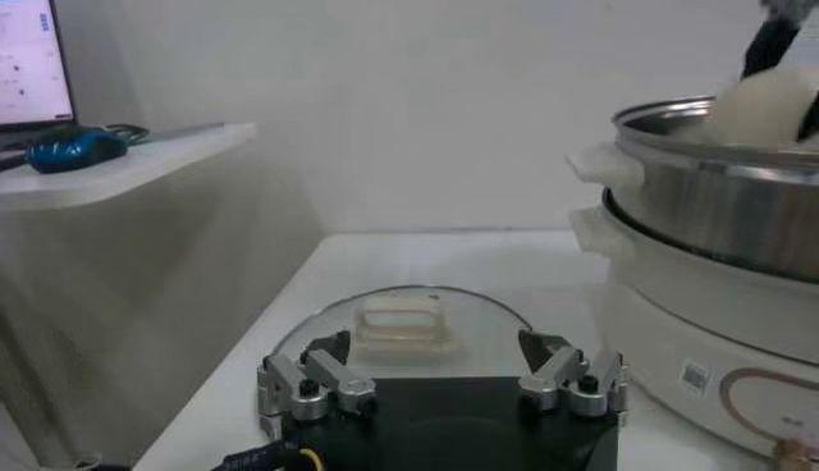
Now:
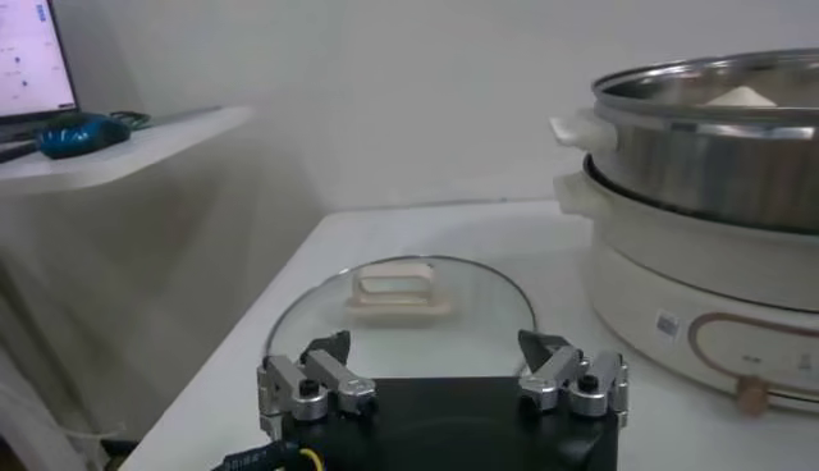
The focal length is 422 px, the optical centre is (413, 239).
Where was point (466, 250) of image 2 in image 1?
[472, 280]
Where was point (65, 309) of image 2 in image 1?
[50, 324]
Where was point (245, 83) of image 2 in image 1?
[249, 101]
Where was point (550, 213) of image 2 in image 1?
[558, 244]
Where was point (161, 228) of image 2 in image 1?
[155, 244]
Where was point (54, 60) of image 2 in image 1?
[55, 71]
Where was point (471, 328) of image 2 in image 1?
[479, 367]
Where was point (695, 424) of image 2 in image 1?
out of view
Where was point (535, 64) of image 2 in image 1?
[546, 93]
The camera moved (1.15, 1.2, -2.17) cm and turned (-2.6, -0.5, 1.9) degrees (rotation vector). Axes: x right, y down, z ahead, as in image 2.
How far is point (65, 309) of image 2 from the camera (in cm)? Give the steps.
In image 1: (50, 324)
Lens distortion: small
Without the rotation = (50, 324) rotated by (2.6, 0.5, -1.9) degrees = (62, 315)
Parallax in y = 315 − 309 = 6 px, too small to triangulate
Depth by eye ≈ 99.3 cm
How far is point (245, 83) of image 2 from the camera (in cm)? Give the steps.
In image 1: (249, 101)
Lens distortion: small
Without the rotation = (249, 101) rotated by (2.6, 0.5, -1.9) degrees = (246, 86)
Parallax in y = 86 − 83 = 3 px, too small to triangulate
Depth by eye ≈ 70.2 cm
